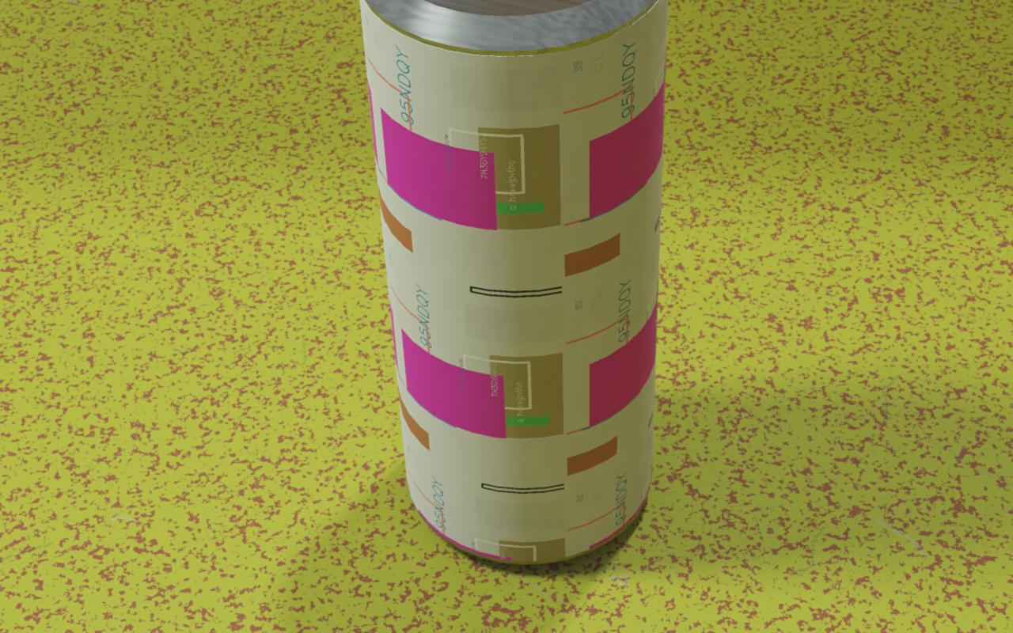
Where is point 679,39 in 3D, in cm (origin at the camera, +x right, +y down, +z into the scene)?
(5.0, -8.0, 52.3)

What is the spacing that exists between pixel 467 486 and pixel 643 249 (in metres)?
0.06

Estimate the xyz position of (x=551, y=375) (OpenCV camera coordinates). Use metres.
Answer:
(0.008, 0.011, 0.338)

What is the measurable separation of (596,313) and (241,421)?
0.11 meters

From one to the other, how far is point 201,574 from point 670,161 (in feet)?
0.57

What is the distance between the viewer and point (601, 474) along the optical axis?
36.2 centimetres

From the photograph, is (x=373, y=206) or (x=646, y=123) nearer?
(x=646, y=123)

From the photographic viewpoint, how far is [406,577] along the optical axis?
1.237ft

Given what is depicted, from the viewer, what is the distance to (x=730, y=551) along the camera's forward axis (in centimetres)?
38.0

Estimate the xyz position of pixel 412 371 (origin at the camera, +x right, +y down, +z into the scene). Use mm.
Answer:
(-18, 11, 352)

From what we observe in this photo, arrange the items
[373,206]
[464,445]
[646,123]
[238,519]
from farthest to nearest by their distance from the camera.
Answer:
[373,206] → [238,519] → [464,445] → [646,123]

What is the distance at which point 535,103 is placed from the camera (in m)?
0.30

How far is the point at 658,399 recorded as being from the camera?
41.4cm

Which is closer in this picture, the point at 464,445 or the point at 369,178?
the point at 464,445

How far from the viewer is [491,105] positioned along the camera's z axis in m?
0.30

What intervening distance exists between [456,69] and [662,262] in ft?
0.54

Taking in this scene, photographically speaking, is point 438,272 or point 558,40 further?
point 438,272

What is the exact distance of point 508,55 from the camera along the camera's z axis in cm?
29.0

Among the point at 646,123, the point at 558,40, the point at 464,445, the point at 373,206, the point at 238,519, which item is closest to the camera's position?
the point at 558,40

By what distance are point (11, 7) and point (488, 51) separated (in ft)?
0.99

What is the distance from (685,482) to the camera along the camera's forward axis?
395mm

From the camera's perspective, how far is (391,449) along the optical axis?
0.41m

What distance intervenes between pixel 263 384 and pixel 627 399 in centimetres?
10.5
